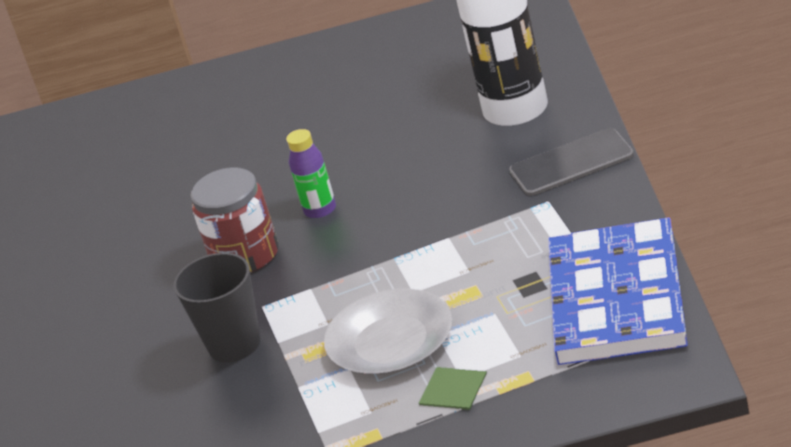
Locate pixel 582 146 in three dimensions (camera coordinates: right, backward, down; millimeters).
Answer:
(239, -2690, -99)

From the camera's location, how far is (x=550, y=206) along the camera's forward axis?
8.572 feet

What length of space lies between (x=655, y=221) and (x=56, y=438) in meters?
0.753

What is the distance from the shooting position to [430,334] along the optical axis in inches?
96.39

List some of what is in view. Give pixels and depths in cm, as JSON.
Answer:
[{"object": "cup", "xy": [220, 304], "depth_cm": 243.8}, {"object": "plate", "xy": [387, 331], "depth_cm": 247.7}]

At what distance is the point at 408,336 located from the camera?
96.85 inches

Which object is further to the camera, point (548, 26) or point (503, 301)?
point (548, 26)

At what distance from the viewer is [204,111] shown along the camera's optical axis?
2978 mm

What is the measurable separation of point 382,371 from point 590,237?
0.312 m

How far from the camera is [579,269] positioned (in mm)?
2463

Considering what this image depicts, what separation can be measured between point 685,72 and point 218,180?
1.959m

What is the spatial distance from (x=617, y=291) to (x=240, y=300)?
43.9 centimetres

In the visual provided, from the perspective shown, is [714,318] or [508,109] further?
[714,318]

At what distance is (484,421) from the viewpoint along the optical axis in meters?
2.320

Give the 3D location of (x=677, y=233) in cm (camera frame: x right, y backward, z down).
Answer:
(53.0, -394.7, 1.8)

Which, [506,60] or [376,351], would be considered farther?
[506,60]

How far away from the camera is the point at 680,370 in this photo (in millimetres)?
2318

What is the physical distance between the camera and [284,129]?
9.491 feet
